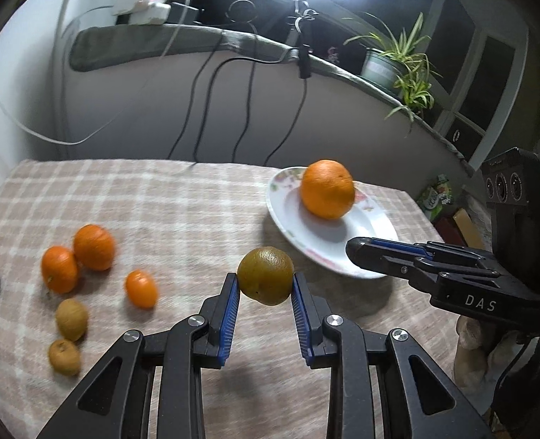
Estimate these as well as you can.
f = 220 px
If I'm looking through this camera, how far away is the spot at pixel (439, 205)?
0.663 m
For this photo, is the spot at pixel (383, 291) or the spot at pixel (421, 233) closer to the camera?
The spot at pixel (383, 291)
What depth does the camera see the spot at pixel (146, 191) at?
0.213 m
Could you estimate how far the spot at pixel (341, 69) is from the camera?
0.356 m
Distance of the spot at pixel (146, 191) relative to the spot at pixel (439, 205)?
0.918 m
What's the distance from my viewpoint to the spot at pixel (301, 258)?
0.217 m
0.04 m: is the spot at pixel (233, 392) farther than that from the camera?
Yep
